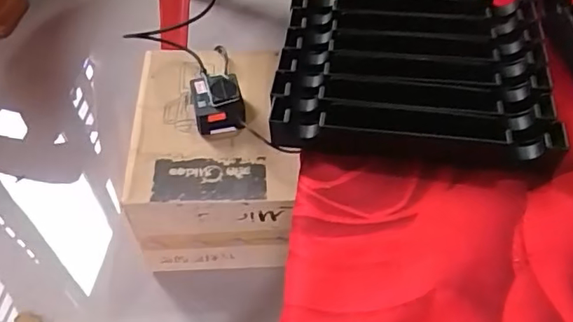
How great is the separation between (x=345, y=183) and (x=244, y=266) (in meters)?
0.55

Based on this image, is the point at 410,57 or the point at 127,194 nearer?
the point at 410,57

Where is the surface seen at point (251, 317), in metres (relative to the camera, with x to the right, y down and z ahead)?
(-0.055, 0.244, 0.834)

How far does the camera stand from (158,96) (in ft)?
2.91

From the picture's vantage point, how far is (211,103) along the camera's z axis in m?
0.80

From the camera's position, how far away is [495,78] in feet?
1.31

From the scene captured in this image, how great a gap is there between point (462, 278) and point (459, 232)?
1.31 inches

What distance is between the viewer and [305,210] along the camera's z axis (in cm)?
36.3

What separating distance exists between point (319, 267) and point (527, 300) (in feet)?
0.41

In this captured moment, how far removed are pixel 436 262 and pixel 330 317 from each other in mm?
76

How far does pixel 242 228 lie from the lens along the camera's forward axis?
0.79 metres

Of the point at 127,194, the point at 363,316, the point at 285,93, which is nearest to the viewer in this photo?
the point at 363,316

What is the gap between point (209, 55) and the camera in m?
0.94

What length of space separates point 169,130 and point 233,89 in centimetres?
11.9

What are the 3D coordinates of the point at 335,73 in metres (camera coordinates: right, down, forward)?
(0.037, -0.067, 0.405)

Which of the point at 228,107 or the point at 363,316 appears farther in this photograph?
the point at 228,107

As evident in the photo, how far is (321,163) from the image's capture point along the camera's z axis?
0.38 m

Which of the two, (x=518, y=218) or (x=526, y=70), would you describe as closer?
(x=518, y=218)

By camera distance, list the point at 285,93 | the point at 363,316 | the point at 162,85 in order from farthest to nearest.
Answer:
1. the point at 162,85
2. the point at 285,93
3. the point at 363,316

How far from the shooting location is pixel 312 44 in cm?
45.0

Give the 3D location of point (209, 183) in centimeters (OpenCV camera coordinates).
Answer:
(-11.0, 3.2, 76.3)

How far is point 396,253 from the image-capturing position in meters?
0.34

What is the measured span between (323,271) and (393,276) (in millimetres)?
43
